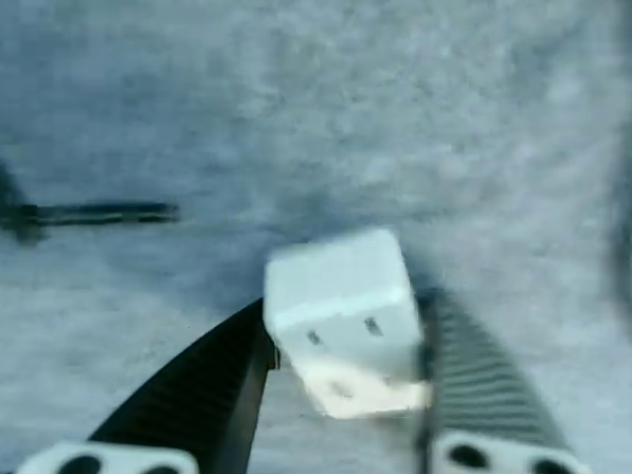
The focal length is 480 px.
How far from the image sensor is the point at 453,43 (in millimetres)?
95

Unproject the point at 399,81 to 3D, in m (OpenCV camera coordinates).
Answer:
(0.017, -0.032, 0.098)

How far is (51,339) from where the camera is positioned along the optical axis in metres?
0.13

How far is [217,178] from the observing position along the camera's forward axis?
4.27 inches

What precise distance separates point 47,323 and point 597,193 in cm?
14.5

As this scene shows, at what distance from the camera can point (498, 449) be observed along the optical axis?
3.07 inches

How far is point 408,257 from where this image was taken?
0.12 metres

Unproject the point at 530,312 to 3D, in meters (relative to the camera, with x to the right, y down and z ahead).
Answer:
(0.058, 0.021, 0.132)

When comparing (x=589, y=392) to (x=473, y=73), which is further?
(x=589, y=392)

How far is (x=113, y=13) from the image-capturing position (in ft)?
0.29

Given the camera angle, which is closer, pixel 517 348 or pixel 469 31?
pixel 469 31

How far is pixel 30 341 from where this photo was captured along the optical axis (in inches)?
5.29

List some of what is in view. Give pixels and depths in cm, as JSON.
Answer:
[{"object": "white socket", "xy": [340, 306], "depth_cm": 10.2}]

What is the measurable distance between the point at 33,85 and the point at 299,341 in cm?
7.7

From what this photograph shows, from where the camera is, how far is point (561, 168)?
0.359ft

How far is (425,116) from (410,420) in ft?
0.33

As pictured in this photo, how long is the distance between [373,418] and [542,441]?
8.1 cm
